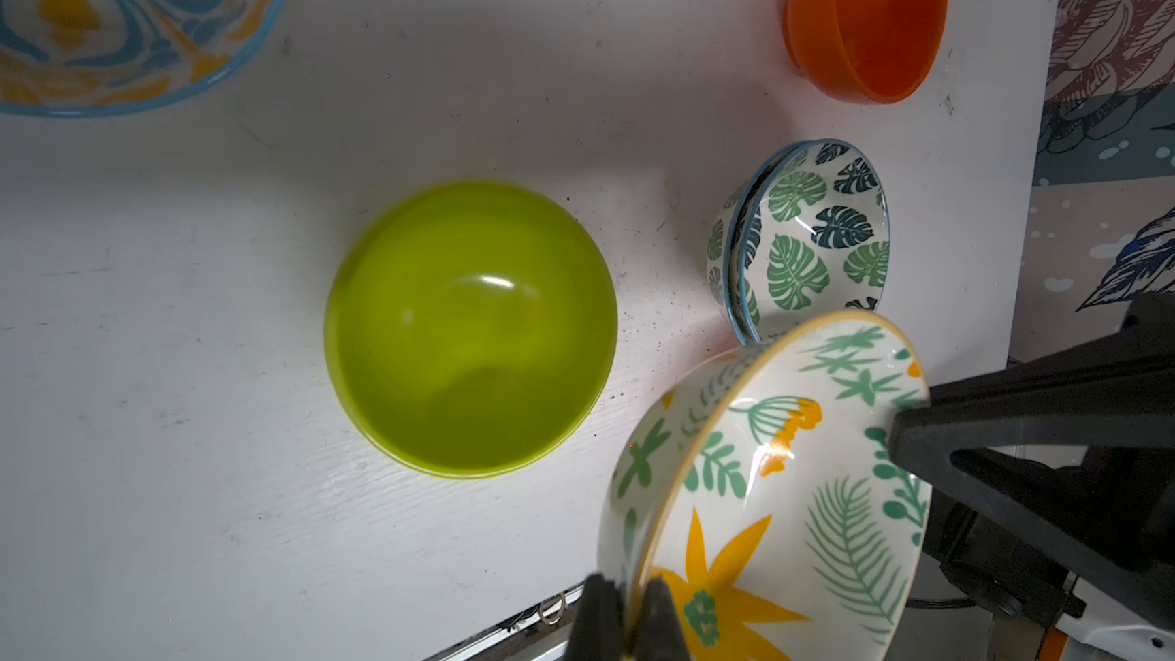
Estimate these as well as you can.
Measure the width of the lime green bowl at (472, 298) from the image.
11.0 centimeters
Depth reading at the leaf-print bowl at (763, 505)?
15.4 centimeters
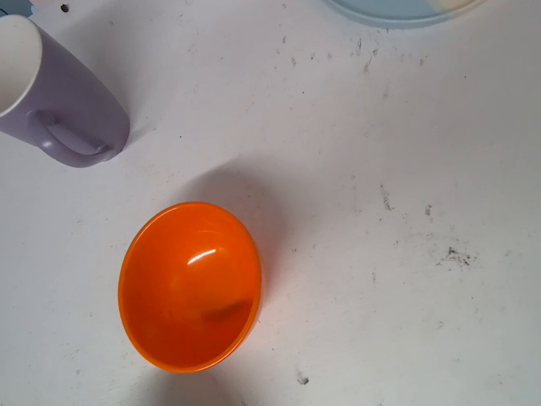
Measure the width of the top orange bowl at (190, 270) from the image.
10.5 centimeters
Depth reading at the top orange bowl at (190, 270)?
27.5 centimeters
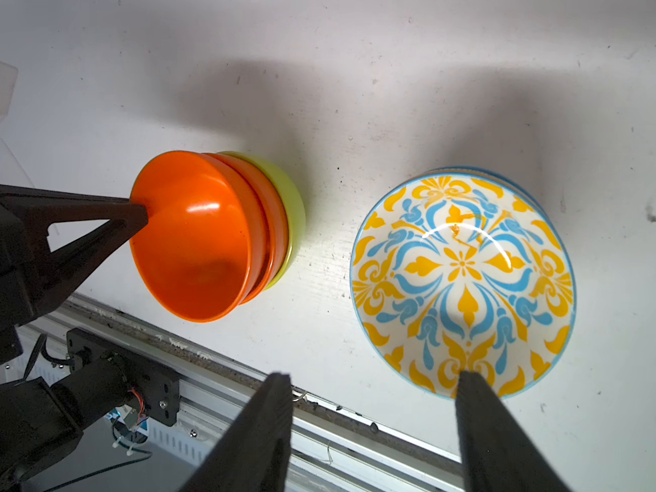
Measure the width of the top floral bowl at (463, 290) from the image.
12.0 centimeters
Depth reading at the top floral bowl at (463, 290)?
22.9 centimeters
